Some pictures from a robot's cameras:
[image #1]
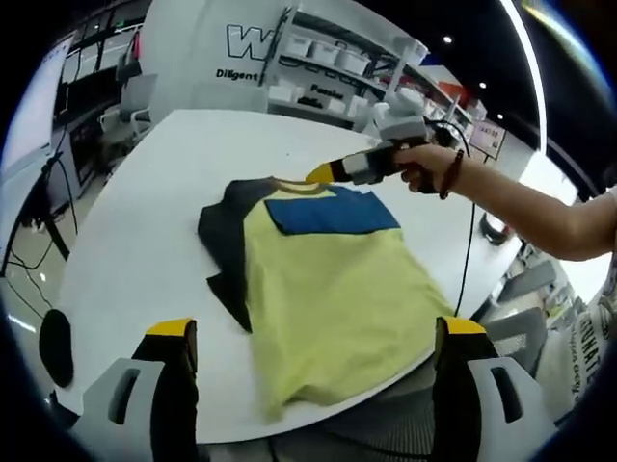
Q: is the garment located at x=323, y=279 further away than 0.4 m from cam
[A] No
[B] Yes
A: A
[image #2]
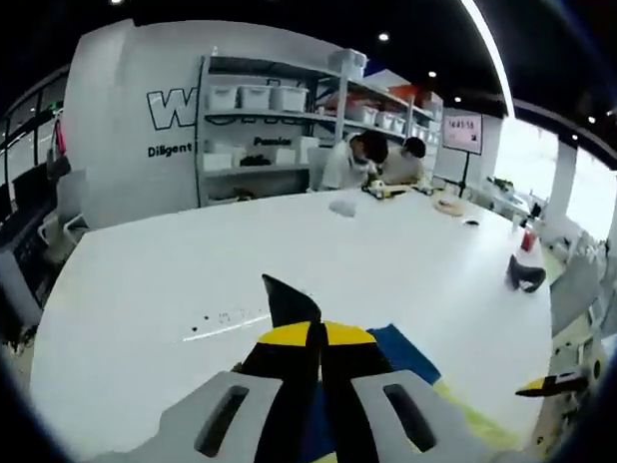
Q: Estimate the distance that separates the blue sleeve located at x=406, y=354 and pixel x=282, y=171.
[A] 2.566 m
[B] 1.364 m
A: A
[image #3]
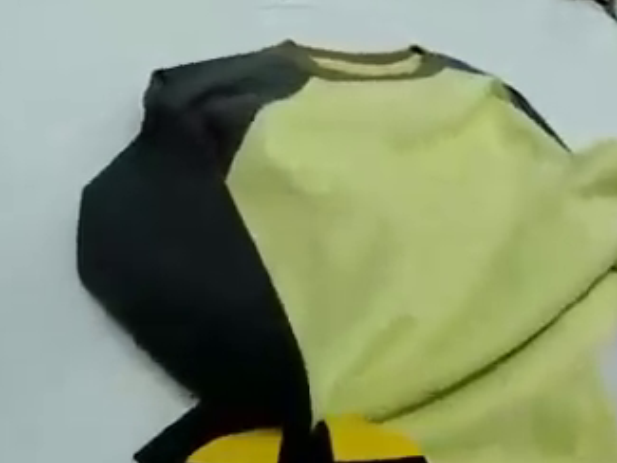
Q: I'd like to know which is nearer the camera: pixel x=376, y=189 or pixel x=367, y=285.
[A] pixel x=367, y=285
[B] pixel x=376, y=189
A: A
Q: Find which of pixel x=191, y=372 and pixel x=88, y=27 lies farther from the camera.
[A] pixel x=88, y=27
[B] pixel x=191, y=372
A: A
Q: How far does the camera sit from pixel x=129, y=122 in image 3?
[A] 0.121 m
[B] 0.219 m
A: B
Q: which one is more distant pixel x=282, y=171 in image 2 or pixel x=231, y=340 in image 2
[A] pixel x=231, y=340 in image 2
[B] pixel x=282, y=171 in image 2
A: B
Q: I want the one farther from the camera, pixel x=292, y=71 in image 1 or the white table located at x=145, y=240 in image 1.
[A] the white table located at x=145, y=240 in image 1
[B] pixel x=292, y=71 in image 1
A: B
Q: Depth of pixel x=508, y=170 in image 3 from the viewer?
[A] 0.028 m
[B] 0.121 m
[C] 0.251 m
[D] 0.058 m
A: C
